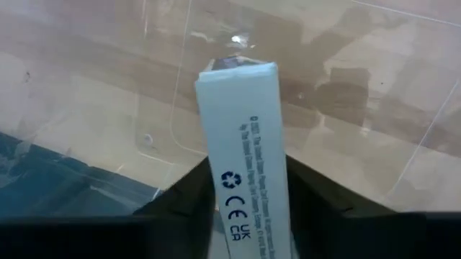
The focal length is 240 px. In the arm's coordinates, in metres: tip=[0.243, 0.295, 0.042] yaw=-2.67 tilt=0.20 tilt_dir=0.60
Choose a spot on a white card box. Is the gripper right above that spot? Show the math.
White card box: at (241, 137)
Going straight down, the gripper lands at: (252, 168)
Offset right in the picture ≈ -0.001 m
Offset up in the picture ≈ 0.029 m
Picture right, in the arm's axes = (cos(yaw), sin(yaw)) = (cos(-2.67), sin(-2.67)) = (-0.891, -0.454)
Picture up, in the arm's axes = (-sin(yaw), cos(yaw)) = (0.454, -0.891)
Move = offset right * picture right + offset up * picture up = -0.001 * (-0.891, -0.454) + 0.029 * (0.454, -0.891) = (0.014, -0.025) m
New position = tip + move = (0.243, 0.295) + (0.014, -0.025) = (0.257, 0.270) m
Length of the move = sqrt(0.014^2 + (-0.025)^2) = 0.029 m
Lined up (within 0.02 m)? 0.029 >= 0.02, so no
